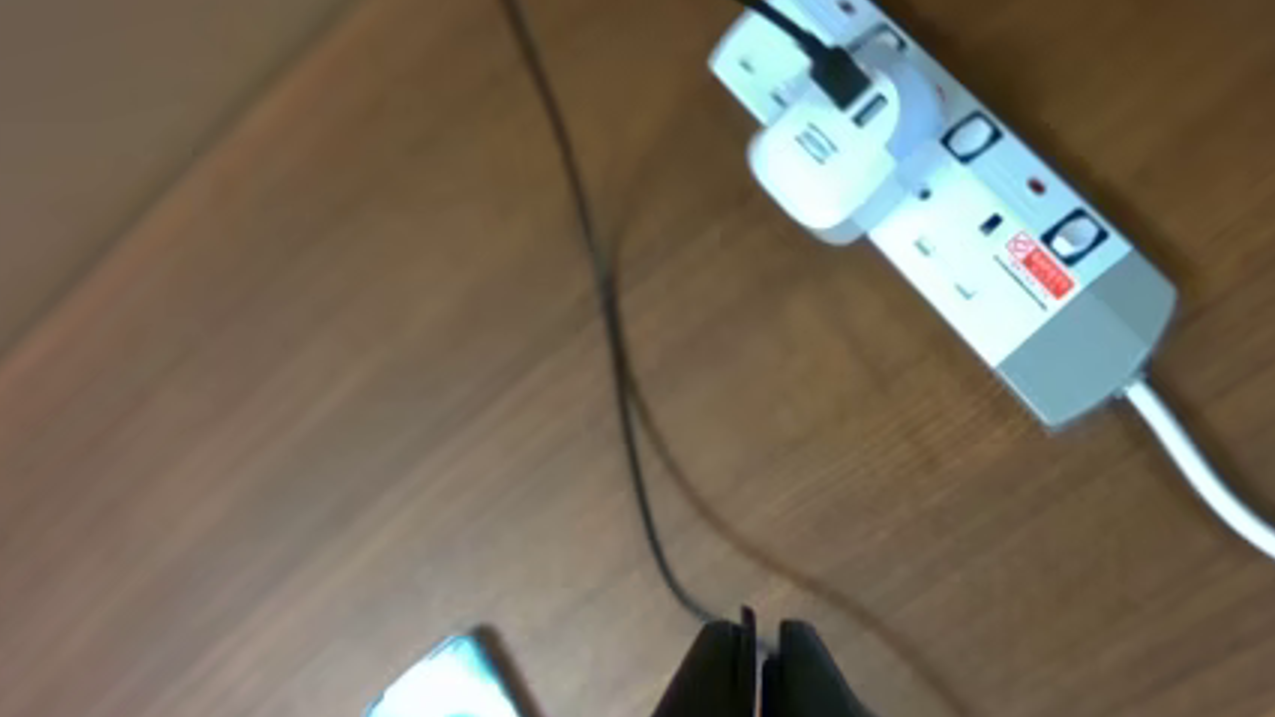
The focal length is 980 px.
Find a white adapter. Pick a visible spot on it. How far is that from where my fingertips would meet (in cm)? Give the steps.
Where the fingertips would meet: pixel (756, 667), depth ≈ 9.5 cm
White adapter: pixel (904, 166), depth ≈ 34.1 cm
Ahead = object depth − fingertip depth = 34.1 − 9.5 = 24.6 cm
Right of the fingertips ≈ 5.1 cm
Down from the fingertips ≈ -8.5 cm
Total distance = √(ahead² + right² + down²) = √(24.6² + 5.1² + (-8.5)²) = 26.5 cm
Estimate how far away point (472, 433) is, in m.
0.439
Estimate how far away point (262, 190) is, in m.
0.508
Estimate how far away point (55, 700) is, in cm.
50.1
